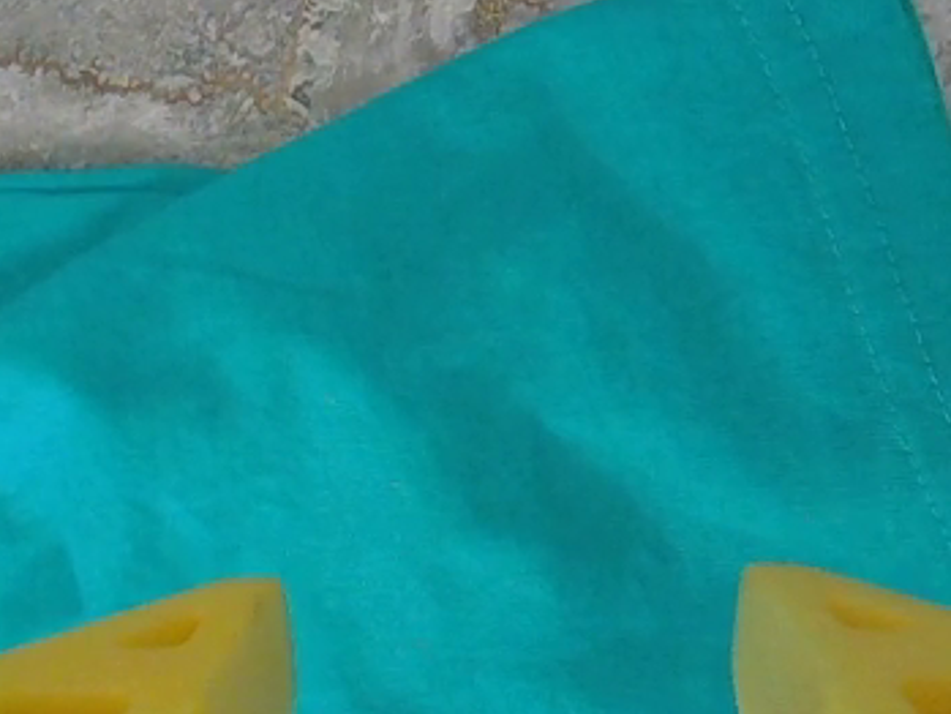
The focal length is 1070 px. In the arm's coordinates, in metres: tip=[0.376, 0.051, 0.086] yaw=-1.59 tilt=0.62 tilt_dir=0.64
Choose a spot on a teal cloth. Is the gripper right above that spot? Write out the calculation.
Teal cloth: at (617, 314)
Going straight down, the gripper lands at: (691, 477)
Error right in the picture ~ -0.010 m
Error up in the picture ~ 0.024 m
Picture right, in the arm's axes = (cos(yaw), sin(yaw)) = (cos(-1.59), sin(-1.59)) = (-0.019, -1.000)
Picture up, in the arm's axes = (-sin(yaw), cos(yaw)) = (1.000, -0.019)
Move = error right * picture right + error up * picture up = -0.010 * (-0.019, -1.000) + 0.024 * (1.000, -0.019) = (0.024, 0.010) m
New position = tip + move = (0.376, 0.051) + (0.024, 0.010) = (0.400, 0.061) m
Length of the move = sqrt(0.024**2 + 0.010**2) = 0.026 m
Lined up (within 0.02 m)? 0.026 >= 0.02, so no
